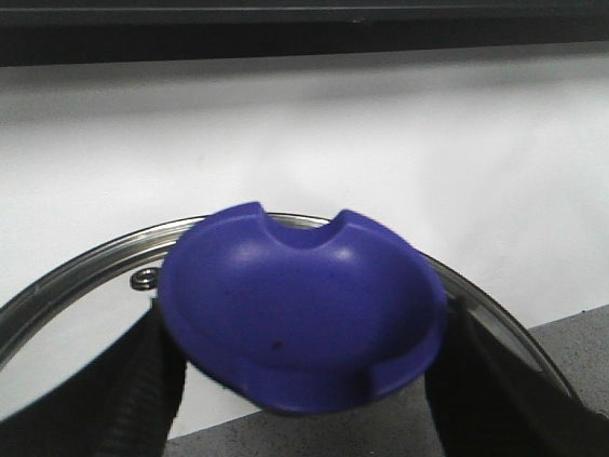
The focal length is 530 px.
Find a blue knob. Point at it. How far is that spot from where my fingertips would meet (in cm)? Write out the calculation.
Where the fingertips would meet: pixel (309, 336), depth: about 11.6 cm
Blue knob: pixel (316, 320), depth: about 11.6 cm
Forward = object depth - fingertip depth = 11.6 - 11.6 = 0.0 cm
Right of the fingertips: about 0.2 cm
Down from the fingertips: about -0.4 cm
Straight-line distance = sqrt(forward^2 + right^2 + down^2) = sqrt(0.0^2 + 0.2^2 + (-0.4)^2) = 0.4 cm
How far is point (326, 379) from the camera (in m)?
0.098
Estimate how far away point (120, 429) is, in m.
0.068
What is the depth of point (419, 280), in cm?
11.8
